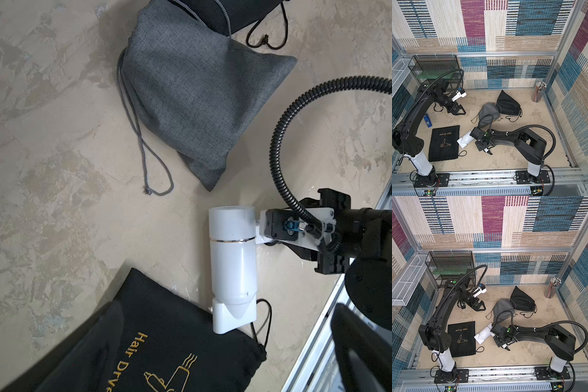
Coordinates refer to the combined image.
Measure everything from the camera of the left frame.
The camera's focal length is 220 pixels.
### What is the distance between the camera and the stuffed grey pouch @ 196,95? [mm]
268mm.

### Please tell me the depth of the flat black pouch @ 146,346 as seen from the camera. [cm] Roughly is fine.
30cm.

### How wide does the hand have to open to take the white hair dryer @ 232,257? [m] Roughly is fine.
0.06m.

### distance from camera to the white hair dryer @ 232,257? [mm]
289mm.

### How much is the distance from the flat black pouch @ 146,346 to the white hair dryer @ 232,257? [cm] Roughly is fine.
16cm.

